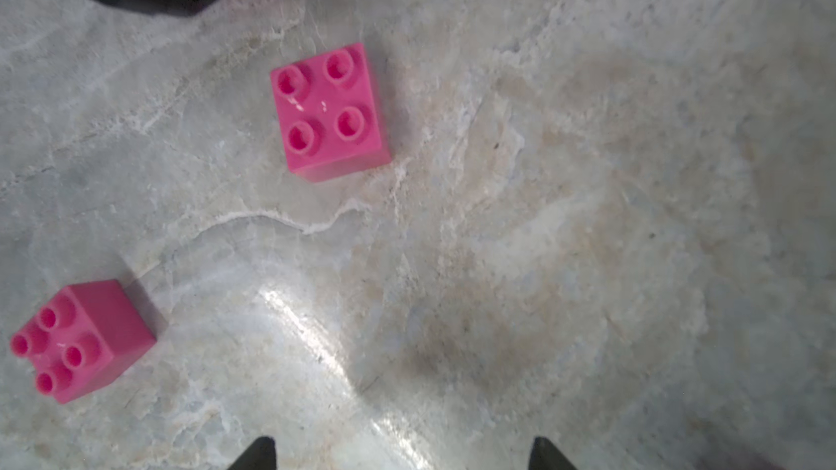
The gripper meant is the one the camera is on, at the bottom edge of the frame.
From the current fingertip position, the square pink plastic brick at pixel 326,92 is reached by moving 0.027 m to the left, 0.085 m up and 0.055 m forward.
